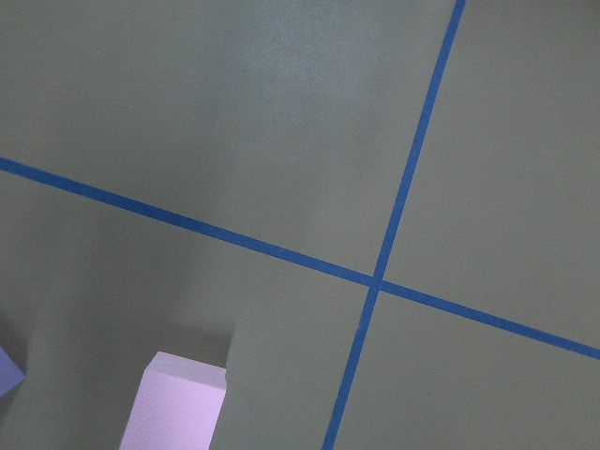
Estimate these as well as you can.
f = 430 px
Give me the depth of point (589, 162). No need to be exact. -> approx. 45 cm
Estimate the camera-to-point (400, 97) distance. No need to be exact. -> approx. 41 cm
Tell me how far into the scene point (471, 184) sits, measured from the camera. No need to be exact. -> approx. 42 cm
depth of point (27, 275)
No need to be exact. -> approx. 35 cm
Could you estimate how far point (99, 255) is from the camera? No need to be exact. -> approx. 36 cm
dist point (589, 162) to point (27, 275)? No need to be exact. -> approx. 54 cm
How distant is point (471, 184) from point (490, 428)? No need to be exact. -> approx. 24 cm
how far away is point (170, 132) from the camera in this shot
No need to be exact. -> approx. 38 cm
